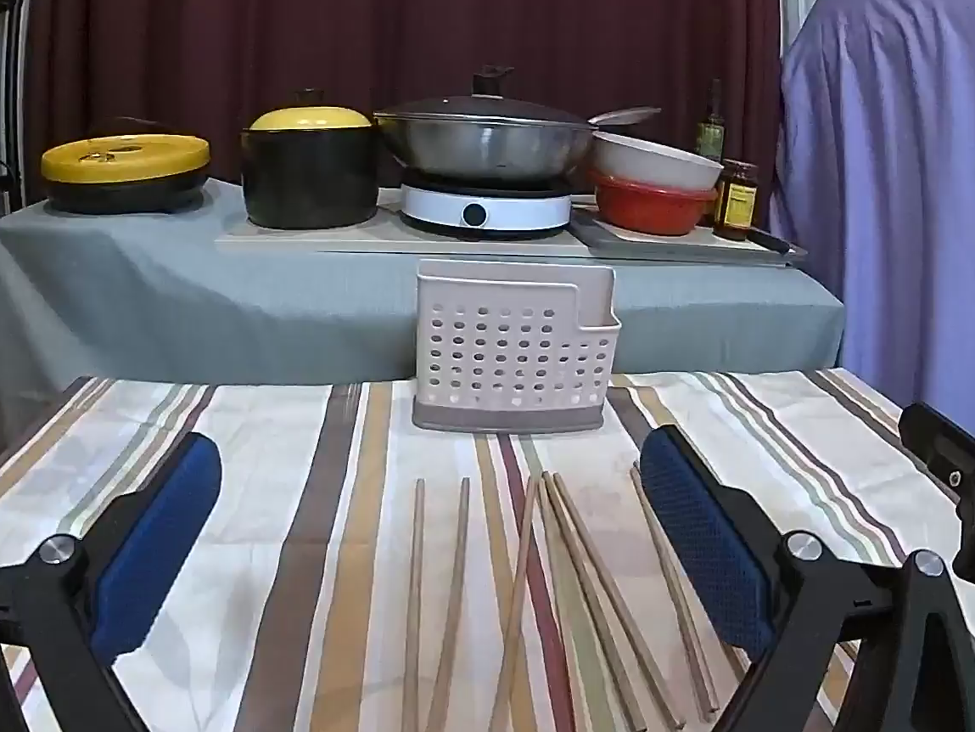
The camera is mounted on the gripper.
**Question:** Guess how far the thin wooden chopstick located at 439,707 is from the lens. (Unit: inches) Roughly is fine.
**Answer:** around 8 in

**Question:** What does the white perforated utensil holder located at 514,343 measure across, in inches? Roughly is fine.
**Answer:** around 7 in

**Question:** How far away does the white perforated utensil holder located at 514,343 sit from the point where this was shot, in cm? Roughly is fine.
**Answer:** around 44 cm

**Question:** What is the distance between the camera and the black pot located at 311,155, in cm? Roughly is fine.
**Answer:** around 69 cm

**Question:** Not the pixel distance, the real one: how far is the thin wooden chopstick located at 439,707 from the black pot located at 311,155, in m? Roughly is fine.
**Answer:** around 0.65 m

